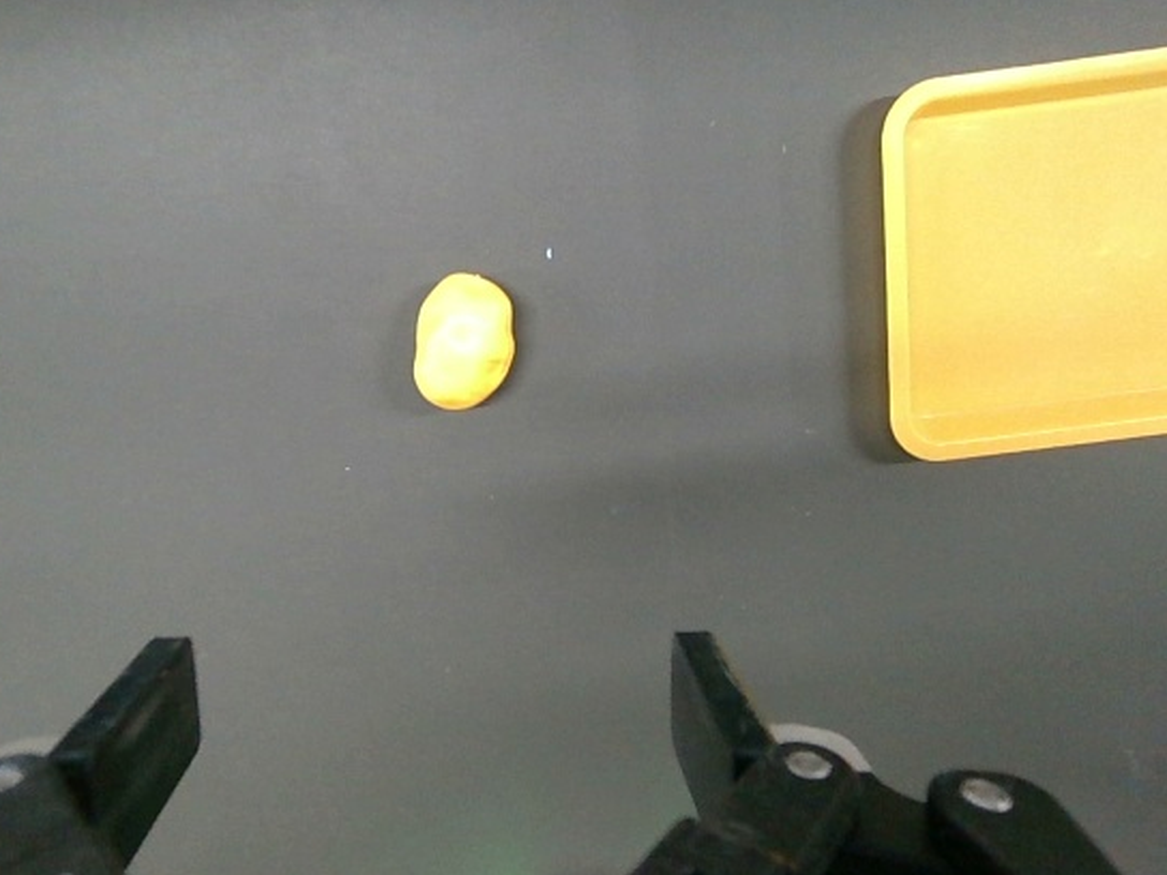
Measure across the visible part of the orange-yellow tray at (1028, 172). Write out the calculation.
Actual size ≈ 26.3 cm
Edges: (1024, 67), (1036, 446)
Apparent size = √((1036 - 1024)² + (446 - 67)²) = 379 px
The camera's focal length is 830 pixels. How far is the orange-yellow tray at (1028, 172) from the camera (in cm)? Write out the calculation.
Distance from the camera = focal length · actual size / apparent size = 830 · 26.3 / 379 = 57.6 cm
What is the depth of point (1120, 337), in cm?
59.7
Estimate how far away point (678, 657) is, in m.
0.143
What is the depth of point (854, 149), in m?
0.578
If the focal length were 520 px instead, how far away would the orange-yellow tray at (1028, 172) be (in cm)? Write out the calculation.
Distance from the camera = focal length · actual size / apparent size = 520 · 26.3 / 379 = 36.1 cm
